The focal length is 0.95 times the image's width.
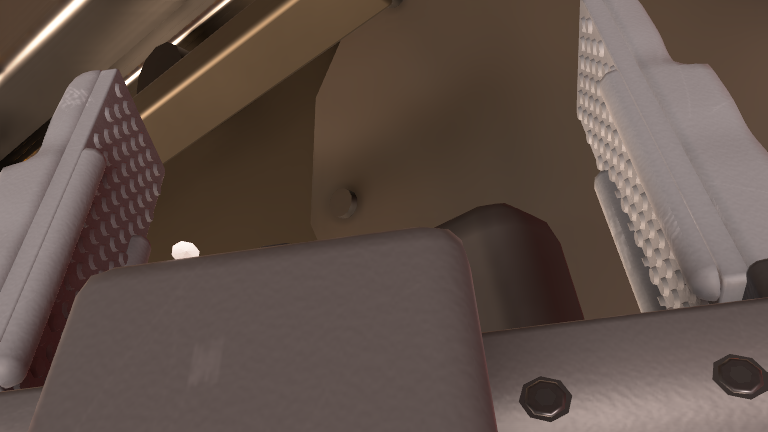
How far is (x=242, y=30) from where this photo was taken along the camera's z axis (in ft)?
1.649

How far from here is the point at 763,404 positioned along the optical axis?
0.213ft

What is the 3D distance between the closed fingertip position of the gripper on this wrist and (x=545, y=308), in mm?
82

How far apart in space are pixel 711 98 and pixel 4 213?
0.113 m

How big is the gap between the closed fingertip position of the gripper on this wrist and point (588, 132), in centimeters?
4.9

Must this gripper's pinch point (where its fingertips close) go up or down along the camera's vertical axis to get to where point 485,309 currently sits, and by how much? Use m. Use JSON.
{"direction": "down", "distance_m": 0.052}

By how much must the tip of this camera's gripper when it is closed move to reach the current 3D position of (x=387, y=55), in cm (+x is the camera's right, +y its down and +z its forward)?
(0.9, -10.5, 44.5)

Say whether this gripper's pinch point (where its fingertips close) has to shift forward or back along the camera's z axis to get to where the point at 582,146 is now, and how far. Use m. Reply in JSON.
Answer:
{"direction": "forward", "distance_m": 0.320}

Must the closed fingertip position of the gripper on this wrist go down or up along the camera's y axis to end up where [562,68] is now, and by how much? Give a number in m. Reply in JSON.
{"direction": "up", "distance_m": 0.073}

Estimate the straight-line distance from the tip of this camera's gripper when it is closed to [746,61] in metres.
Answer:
0.349

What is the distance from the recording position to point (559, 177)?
481mm

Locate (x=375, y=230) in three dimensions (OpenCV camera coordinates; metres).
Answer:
(-0.007, 0.011, 0.568)

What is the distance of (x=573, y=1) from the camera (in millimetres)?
504

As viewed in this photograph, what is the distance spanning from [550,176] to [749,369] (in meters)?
0.427

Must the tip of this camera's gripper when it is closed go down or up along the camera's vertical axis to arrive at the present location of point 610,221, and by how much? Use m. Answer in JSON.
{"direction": "down", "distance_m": 0.028}

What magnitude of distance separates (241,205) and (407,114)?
0.892 ft

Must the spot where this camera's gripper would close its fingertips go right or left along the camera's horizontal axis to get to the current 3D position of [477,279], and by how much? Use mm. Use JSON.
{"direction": "right", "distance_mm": 32}

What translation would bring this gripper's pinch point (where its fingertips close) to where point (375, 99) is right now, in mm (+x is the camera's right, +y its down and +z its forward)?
(-1, -68, 443)

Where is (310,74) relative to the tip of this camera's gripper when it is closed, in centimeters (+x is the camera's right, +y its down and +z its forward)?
(-6.9, -11.8, 59.8)

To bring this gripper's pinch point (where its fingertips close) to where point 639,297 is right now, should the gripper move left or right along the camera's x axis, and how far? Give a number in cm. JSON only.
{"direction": "right", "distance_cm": 4.7}
